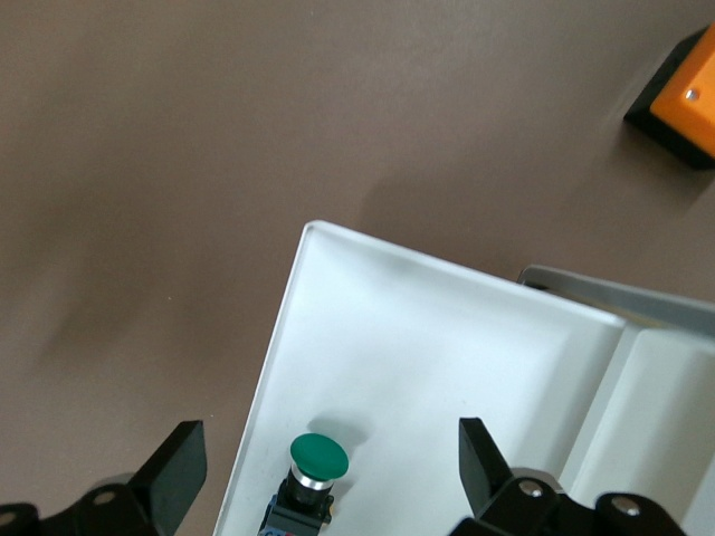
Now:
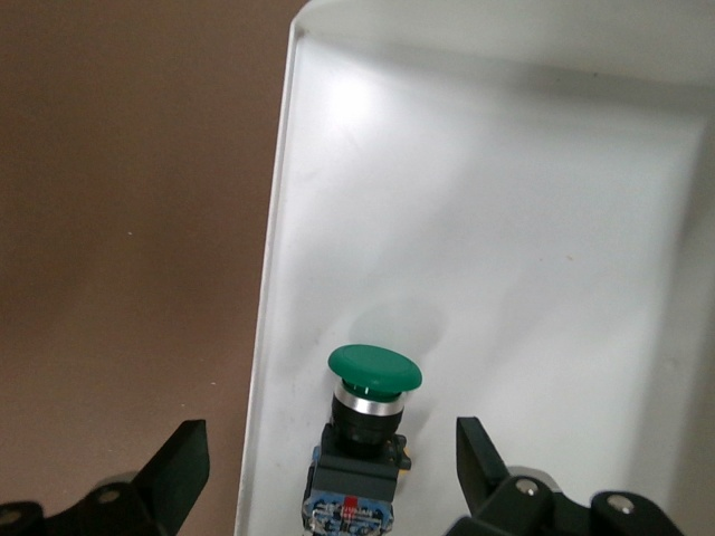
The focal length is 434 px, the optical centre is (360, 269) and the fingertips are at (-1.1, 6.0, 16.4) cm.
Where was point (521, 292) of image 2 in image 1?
[427, 418]
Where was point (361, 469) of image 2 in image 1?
[299, 518]
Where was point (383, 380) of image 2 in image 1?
[321, 469]
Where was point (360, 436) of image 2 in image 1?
[301, 498]
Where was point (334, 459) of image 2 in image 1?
[283, 509]
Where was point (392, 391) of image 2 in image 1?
[325, 477]
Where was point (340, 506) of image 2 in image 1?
out of view
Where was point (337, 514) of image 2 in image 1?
out of view
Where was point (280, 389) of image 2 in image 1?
[259, 448]
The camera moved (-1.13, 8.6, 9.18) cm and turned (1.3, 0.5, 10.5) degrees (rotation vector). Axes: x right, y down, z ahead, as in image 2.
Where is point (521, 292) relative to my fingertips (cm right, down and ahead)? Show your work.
Match in image 1: (427, 418)
Lens distortion: small
Corrected for the turn = (427, 418) rotated by (-1.3, -0.5, -10.5) degrees = (451, 414)
Disparity in y = 414 - 292 = 122 px
Pixels from centre = 414 - 269 = 145 px
Depth = (focal length * move down - pixels from centre * move ahead) / disparity = (434 * 8.6 - 145 * 9.18) / 122 = (3732.4 - 1331.1) / 122 = 2401.3 / 122 = 19.7 cm
Right of the camera = (x - centre x) * depth / focal length = (521 - 360) * 19.7 / 434 = 7.3 cm
Down from the camera = (y - centre y) * depth / focal length = (292 - 269) * 19.7 / 434 = 1.0 cm
From the fingertips = (right, down, depth) - fingertips = (7.3, 1.0, 19.7) - (-1.1, 6.0, 16.4) = (8.4, -5.0, 3.3) cm
If I closed now, would that point be between the fingertips? no
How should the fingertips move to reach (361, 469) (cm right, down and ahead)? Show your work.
Match in image 1: (299, 518)
Lens distortion: small
Corrected for the turn = (299, 518) rotated by (-1.3, -0.5, -10.5) degrees = (342, 539)
Disparity in y = 539 - 469 = 70 px
Pixels from centre = 539 - 269 = 270 px
Depth = (focal length * move down - pixels from centre * move ahead) / disparity = (434 * 8.6 - 270 * 9.18) / 70 = (3732.4 - 2478.6) / 70 = 1253.8 / 70 = 17.9 cm
Right of the camera = (x - centre x) * depth / focal length = (361 - 360) * 17.9 / 434 = 0.0 cm
Down from the camera = (y - centre y) * depth / focal length = (469 - 269) * 17.9 / 434 = 8.2 cm
From the fingertips = (right, down, depth) - fingertips = (0.0, 8.2, 17.9) - (-1.1, 6.0, 16.4) = (1.1, 2.2, 1.5) cm
If I closed now, would that point be between the fingertips? no
